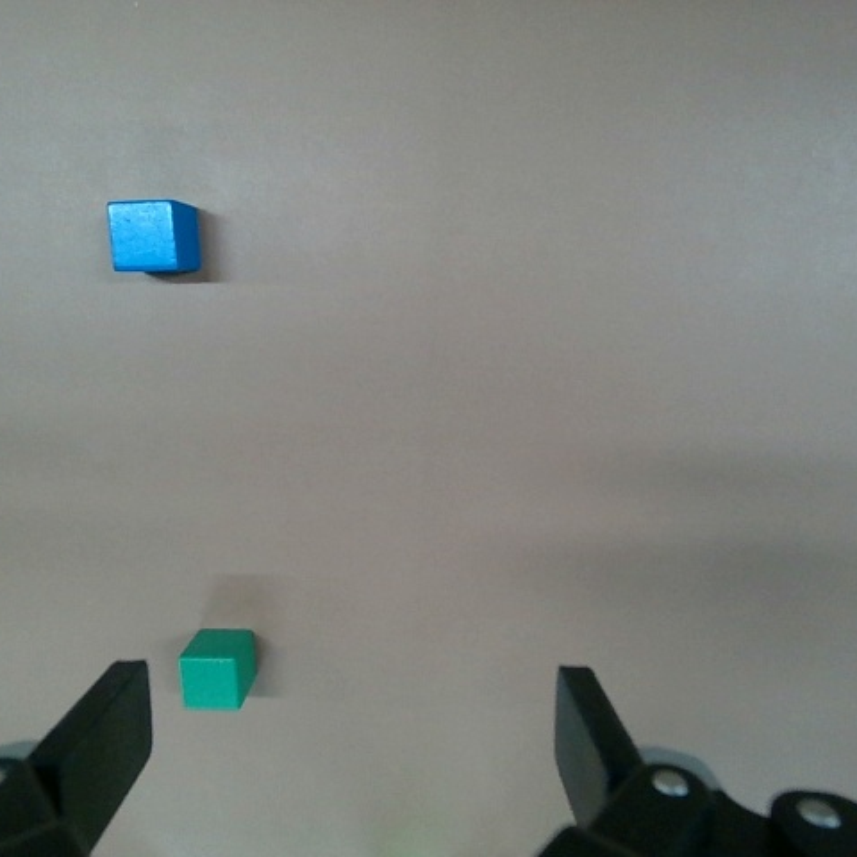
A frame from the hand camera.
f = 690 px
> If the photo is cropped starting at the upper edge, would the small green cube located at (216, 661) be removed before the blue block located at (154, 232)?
no
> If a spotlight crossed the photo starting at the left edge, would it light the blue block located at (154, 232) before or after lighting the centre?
before
